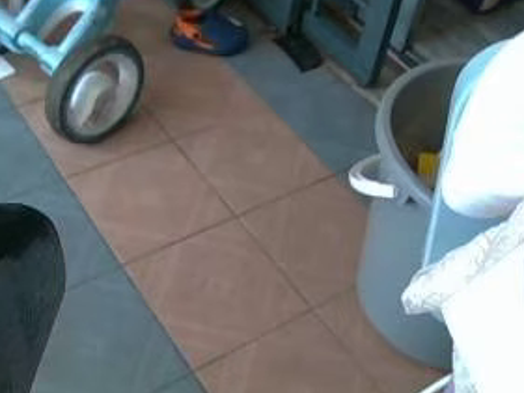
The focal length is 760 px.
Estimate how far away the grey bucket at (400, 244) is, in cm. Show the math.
Real span ≈ 34.7 cm
Endpoints: (396, 347), (407, 73)
Apparent span = sqrt((407 - 396)^2 + (347 - 73)^2) = 274 px
Distance = focal length * real span / apparent span = 760 * 34.7 / 274 = 96.2 cm
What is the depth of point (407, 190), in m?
0.794
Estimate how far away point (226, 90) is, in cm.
126.6
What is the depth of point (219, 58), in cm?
131.6
